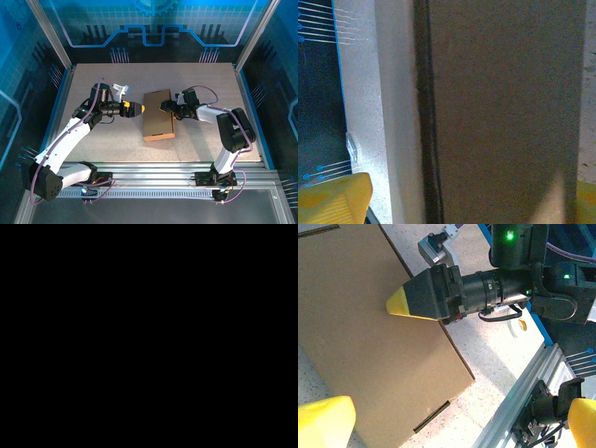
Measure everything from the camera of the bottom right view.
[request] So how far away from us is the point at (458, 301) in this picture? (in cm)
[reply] 27.3
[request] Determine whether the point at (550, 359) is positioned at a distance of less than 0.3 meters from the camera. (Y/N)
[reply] N.
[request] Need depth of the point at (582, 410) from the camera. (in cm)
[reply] 8.1
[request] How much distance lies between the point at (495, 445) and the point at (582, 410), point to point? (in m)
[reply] 0.397
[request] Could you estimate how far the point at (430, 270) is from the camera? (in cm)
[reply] 25.2
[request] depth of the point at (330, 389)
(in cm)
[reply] 24.3
